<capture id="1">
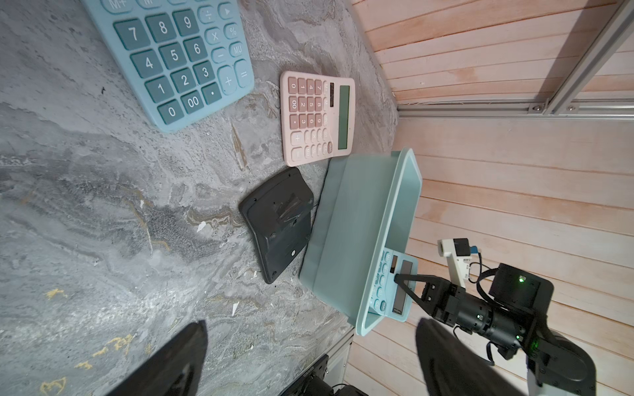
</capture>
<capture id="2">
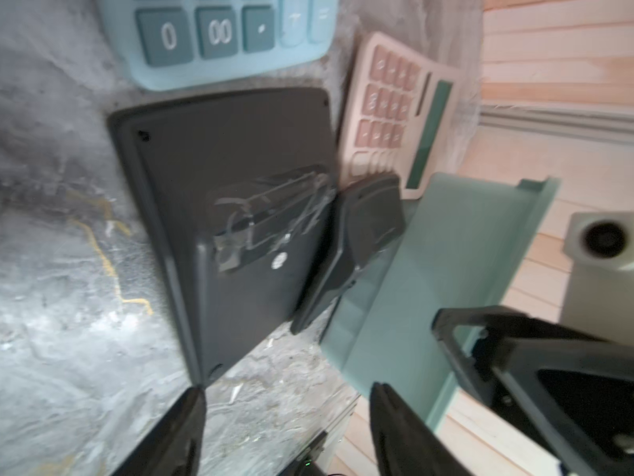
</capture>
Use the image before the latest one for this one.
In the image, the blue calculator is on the left.
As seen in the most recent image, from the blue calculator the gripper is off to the right.
